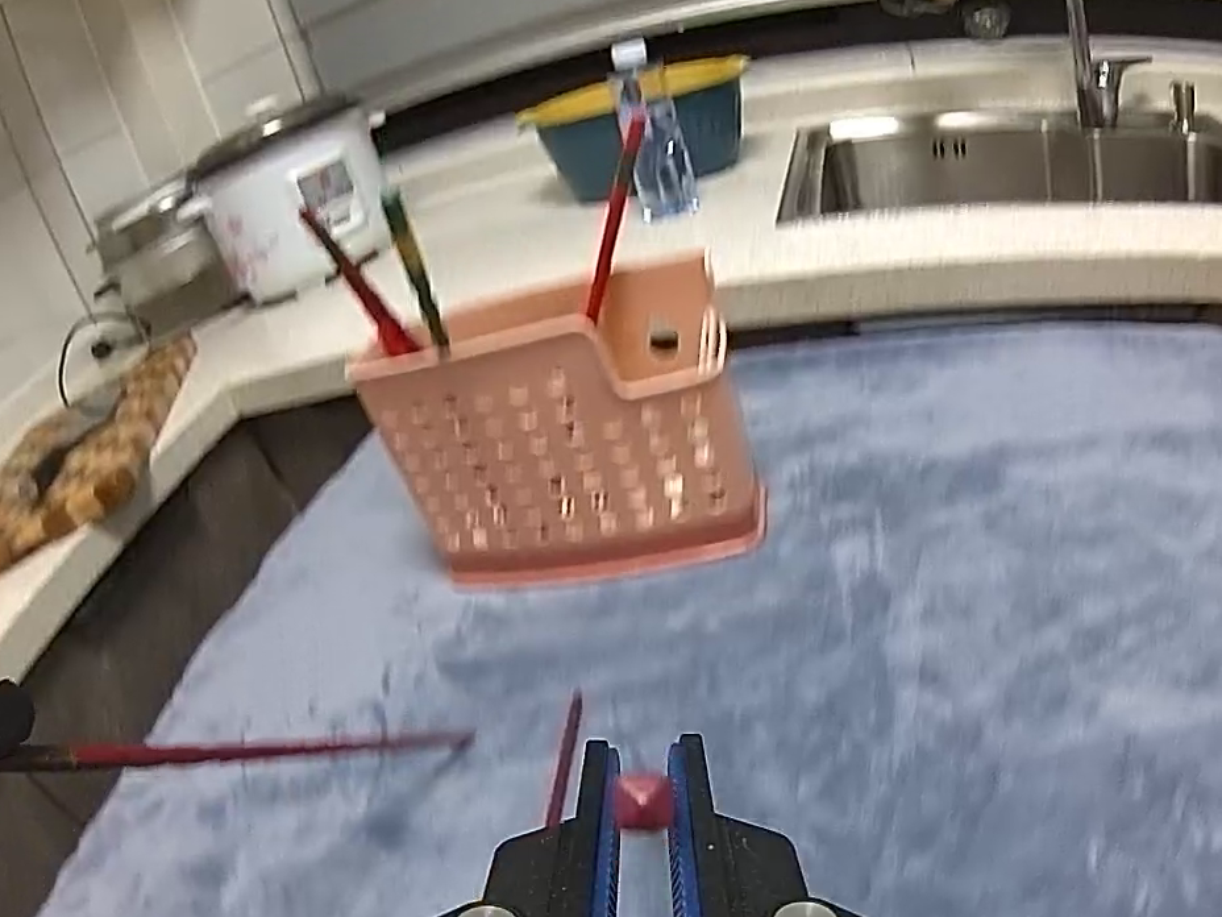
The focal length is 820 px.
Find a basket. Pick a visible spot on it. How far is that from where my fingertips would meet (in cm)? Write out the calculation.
Where the fingertips would meet: at (653, 791), depth ≈ 12.9 cm
Basket: at (564, 449), depth ≈ 39.0 cm
Forward = object depth - fingertip depth = 39.0 - 12.9 = 26.1 cm
Right of the fingertips ≈ -4.1 cm
Down from the fingertips ≈ -9.2 cm
Straight-line distance = √(forward² + right² + down²) = √(26.1² + (-4.1)² + (-9.2)²) = 28.0 cm
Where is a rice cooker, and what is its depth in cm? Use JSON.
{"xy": [294, 158], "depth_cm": 81.0}
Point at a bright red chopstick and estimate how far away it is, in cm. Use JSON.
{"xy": [615, 218], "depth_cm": 36.6}
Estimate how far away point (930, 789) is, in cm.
27.9
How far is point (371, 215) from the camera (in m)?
0.914
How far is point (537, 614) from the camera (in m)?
0.423
